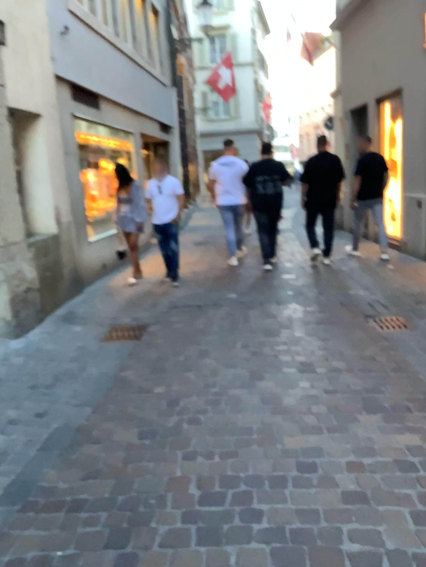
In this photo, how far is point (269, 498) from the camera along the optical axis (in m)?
2.05

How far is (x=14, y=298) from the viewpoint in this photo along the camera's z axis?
14.9 ft

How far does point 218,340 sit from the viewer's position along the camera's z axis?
4022 millimetres

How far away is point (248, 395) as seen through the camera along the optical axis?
9.97 feet

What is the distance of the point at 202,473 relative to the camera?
7.43ft

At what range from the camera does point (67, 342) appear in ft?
14.0

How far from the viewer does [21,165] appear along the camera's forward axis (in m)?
4.54

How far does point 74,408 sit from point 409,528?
1.99 meters

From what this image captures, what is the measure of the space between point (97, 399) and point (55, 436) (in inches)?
17.6

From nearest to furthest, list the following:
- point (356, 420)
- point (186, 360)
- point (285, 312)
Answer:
1. point (356, 420)
2. point (186, 360)
3. point (285, 312)

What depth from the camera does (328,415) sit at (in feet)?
8.96

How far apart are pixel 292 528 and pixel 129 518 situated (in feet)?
2.12

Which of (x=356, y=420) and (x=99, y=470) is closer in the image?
(x=99, y=470)

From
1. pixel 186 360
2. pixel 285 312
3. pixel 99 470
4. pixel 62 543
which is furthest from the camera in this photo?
pixel 285 312

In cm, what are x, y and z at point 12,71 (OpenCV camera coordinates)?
(-178, -188, 433)

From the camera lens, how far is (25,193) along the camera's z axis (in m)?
4.66

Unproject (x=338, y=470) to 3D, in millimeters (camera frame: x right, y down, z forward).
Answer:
(556, 833, 2212)

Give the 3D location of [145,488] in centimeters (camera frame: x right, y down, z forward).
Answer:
(-30, 90, 218)

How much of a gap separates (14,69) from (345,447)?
412 cm

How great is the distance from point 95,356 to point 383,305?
2608 mm

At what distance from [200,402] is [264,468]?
79 cm

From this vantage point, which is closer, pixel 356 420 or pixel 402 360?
pixel 356 420
